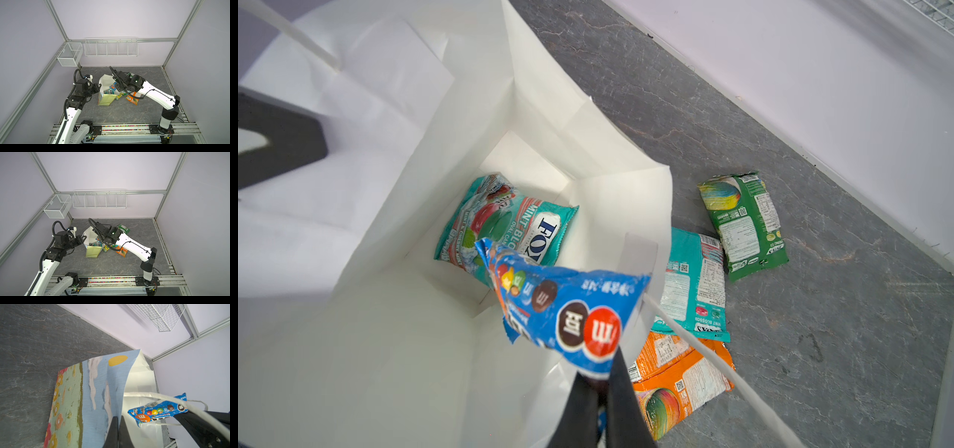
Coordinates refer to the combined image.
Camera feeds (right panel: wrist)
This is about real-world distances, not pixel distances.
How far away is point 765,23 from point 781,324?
1.507ft

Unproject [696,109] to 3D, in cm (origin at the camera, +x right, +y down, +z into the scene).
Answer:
(18.7, -19.1, 48.3)

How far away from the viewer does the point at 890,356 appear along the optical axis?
42.9 centimetres

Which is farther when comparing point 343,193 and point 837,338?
point 837,338

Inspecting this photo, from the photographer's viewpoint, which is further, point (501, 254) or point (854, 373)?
point (854, 373)

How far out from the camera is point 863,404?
1.319 feet

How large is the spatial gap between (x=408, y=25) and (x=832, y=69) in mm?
554

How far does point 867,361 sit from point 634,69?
626 mm

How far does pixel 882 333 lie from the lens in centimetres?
43.7

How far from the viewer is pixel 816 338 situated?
0.414 m

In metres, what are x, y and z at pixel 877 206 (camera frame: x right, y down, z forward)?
(0.550, -0.018, 0.498)

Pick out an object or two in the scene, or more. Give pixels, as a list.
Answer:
- white cord handle [703,349]

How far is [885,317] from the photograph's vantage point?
0.445 metres

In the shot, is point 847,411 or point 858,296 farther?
point 858,296

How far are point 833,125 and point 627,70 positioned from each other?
38.4 centimetres

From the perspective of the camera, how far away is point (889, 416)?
40.5cm

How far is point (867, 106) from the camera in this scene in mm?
406

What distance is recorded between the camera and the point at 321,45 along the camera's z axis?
95mm
